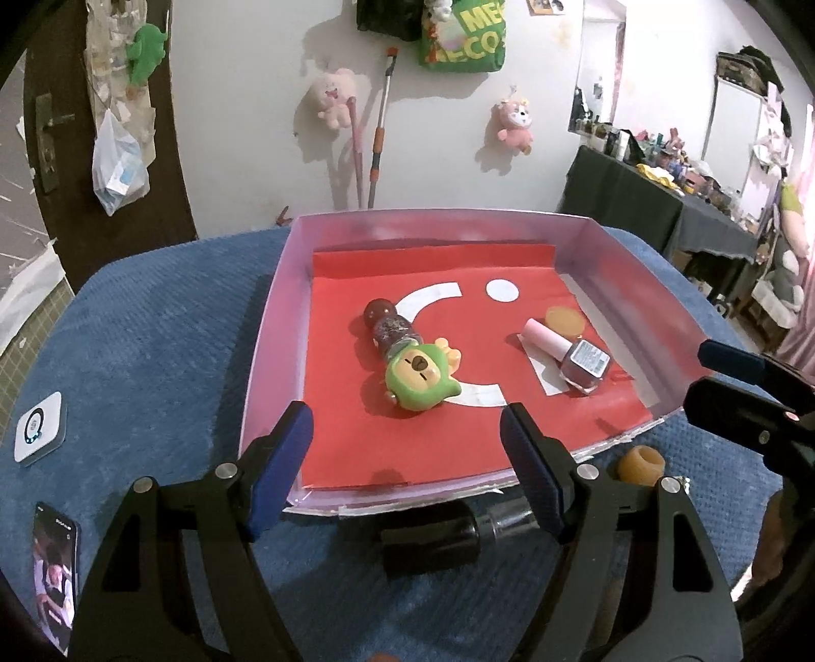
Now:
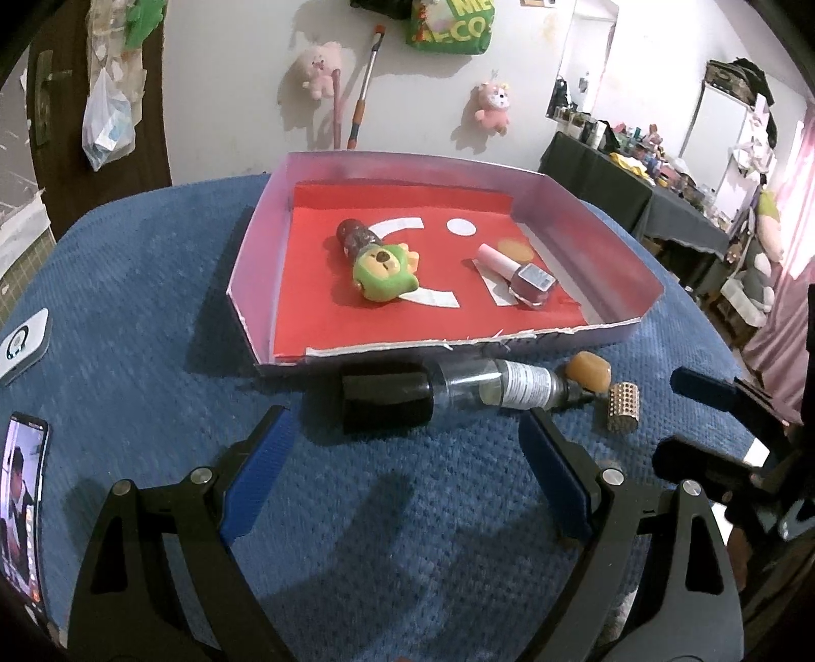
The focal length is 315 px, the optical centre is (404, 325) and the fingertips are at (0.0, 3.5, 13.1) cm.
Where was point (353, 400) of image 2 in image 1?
[392, 545]
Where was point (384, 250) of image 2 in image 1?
[421, 353]
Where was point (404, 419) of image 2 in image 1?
[448, 561]
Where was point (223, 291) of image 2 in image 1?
[241, 396]
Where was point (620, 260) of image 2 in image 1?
[666, 308]
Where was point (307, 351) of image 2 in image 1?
[340, 511]
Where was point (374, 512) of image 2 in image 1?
[417, 640]
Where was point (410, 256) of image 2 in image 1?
[450, 357]
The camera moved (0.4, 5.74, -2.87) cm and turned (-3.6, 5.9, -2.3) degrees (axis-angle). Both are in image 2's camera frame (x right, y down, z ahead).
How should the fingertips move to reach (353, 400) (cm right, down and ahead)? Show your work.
Match in image 1: (392, 545)
Lens distortion: too large to triangulate
Depth by eye ≈ 14.0 cm
Right of the camera ≈ -2.3 cm
Down from the camera ≈ 3.5 cm
Offset = (right, down, depth) − fingertips = (-2.3, 3.5, 14.0) − (0.0, 3.5, 13.1) = (-2.3, 0.0, 0.9) cm
Would the fingertips close on that exact spot? maybe
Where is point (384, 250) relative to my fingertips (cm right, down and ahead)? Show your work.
Match in image 1: (421, 353)
Lens distortion: small
Without the rotation = (421, 353) rotated by (3.6, -5.9, 2.3) degrees = (388, 333)
Shift in y = 333 − 250 = 83 px
Pixels from centre = 333 − 325 = 8 px
Depth = (focal length × move down − pixels from centre × move ahead) / shift = (315 × 5.74 − 8 × (-2.87)) / 83 = (1808.1 − (-22.96)) / 83 = 1831.06 / 83 = 22.1 cm
Right of the camera = (x − centre x) × depth / focal length = (384 − 404) × 22.1 / 315 = -1.4 cm
Down from the camera = (y − centre y) × depth / focal length = (250 − 325) × 22.1 / 315 = -5.3 cm
Offset = (right, down, depth) − fingertips = (-1.4, -5.3, 22.1) − (0.0, 3.5, 13.1) = (-1.4, -8.8, 9.0) cm
Would the fingertips close on that exact spot? no
